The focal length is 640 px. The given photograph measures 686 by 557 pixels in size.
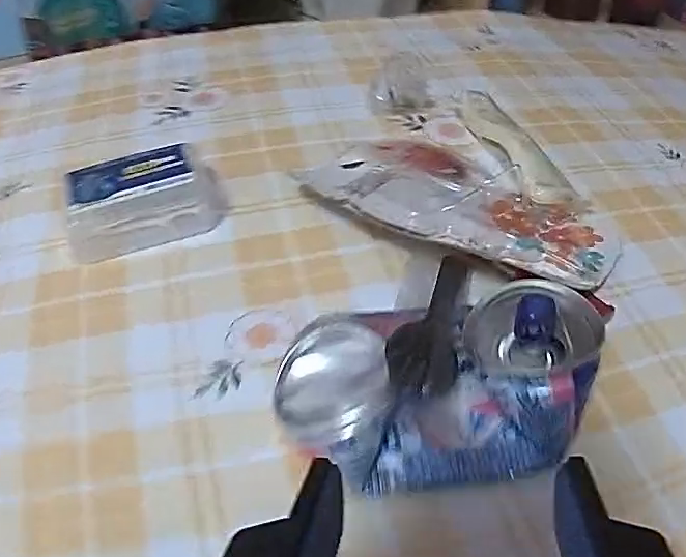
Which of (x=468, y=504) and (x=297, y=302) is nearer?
(x=468, y=504)

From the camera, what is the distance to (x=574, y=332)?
231 millimetres

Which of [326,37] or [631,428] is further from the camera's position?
[326,37]

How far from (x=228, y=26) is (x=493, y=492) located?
1.629 feet

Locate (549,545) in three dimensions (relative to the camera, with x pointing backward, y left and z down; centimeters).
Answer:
(-20.3, -7.1, 9.5)

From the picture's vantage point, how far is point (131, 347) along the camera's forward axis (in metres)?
0.269

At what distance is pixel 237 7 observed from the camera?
64.0 cm

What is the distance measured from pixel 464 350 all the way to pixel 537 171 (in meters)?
0.161

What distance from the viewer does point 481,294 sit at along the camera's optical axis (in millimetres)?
296

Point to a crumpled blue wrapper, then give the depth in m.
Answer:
[450, 449], 0.223 m

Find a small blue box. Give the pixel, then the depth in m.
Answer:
(144,201), 0.307 m

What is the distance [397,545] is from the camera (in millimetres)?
206

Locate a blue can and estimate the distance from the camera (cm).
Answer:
[533, 346], 22.9 cm

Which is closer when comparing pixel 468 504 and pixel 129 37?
pixel 468 504

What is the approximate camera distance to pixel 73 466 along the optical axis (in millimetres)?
225

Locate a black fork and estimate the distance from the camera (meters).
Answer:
(434, 335), 0.245 meters

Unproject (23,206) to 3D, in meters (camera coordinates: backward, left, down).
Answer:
(-0.344, 0.191, -0.044)

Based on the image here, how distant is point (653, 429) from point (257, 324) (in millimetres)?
177

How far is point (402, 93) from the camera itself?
0.438m

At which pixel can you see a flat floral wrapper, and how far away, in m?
(502, 222), 0.320 m

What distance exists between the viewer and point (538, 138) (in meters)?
0.408

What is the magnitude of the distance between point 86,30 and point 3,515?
0.456 metres
